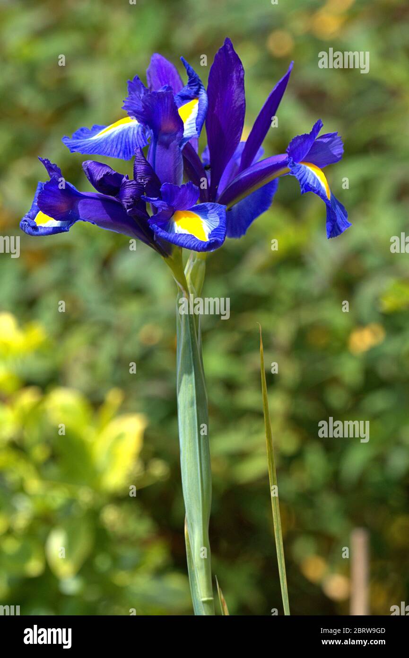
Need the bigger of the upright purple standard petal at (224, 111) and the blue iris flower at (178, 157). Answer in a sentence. By real-world size, the winner out of the upright purple standard petal at (224, 111) and the blue iris flower at (178, 157) is the blue iris flower.
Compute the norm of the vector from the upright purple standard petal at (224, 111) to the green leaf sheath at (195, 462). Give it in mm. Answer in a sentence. The straight-line distance between the upright purple standard petal at (224, 111) and the green leaf sheath at (195, 462) is 116 mm.
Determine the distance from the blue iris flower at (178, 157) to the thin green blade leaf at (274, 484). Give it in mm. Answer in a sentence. The distance from the blue iris flower at (178, 157) to the thin green blade leaf at (274, 484) is 108 mm.
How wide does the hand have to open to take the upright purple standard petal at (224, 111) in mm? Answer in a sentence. The upright purple standard petal at (224, 111) measures 12 mm across.
